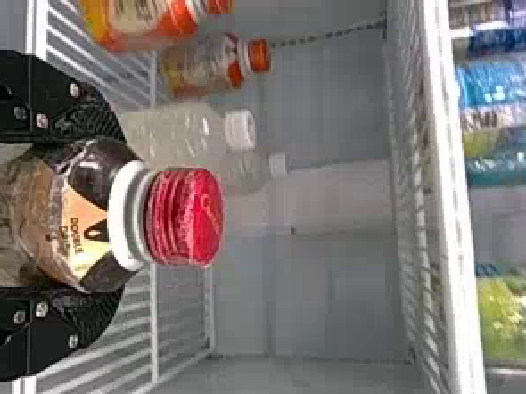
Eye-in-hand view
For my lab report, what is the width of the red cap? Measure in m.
0.031 m

